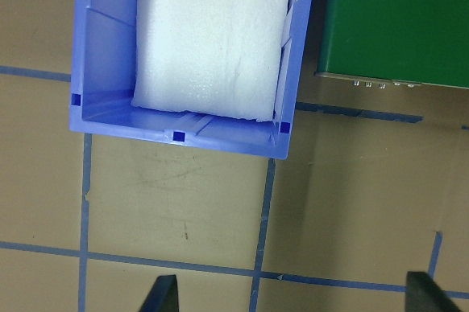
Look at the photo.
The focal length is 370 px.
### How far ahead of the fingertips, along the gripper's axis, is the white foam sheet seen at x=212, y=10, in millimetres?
About 279 millimetres along the axis.

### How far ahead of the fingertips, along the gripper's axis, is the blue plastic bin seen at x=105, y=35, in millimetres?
About 212 millimetres along the axis.

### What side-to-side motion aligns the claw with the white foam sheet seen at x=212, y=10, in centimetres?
My estimate is 6.6 centimetres to the left.

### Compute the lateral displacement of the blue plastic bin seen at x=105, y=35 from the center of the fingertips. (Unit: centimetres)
Something like 16.1 centimetres to the left.

